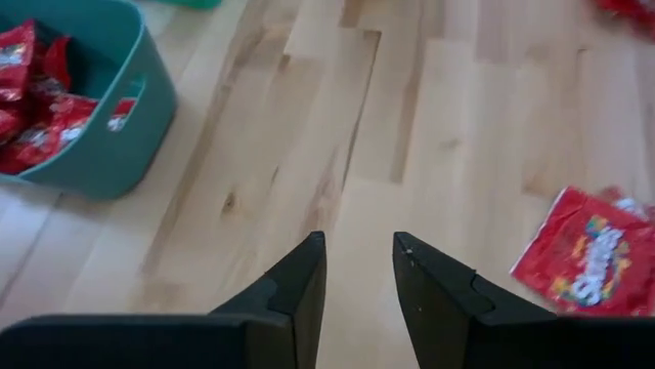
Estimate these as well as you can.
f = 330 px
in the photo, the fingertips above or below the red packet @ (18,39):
below
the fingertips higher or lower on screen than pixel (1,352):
higher
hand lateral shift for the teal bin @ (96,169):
16.7 cm left
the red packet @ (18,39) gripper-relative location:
26.5 cm left, 7.7 cm up, 19.7 cm forward
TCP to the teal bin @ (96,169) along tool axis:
11.3 cm
